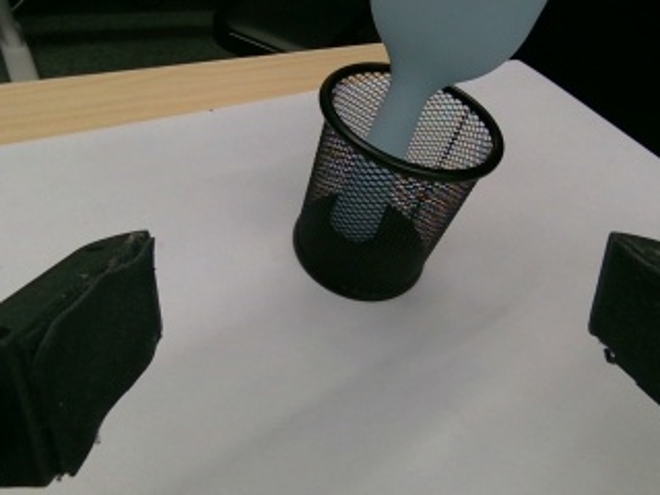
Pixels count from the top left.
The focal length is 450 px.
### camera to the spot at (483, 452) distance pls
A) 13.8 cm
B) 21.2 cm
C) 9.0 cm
B) 21.2 cm

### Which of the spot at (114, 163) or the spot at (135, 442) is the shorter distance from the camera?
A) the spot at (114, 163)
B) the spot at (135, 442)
B) the spot at (135, 442)

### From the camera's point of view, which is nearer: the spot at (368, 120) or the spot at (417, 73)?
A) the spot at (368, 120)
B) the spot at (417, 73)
B) the spot at (417, 73)

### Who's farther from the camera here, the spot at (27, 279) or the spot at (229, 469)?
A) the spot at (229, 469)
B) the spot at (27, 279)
B) the spot at (27, 279)

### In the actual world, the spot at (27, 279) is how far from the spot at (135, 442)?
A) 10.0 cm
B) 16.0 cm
A) 10.0 cm

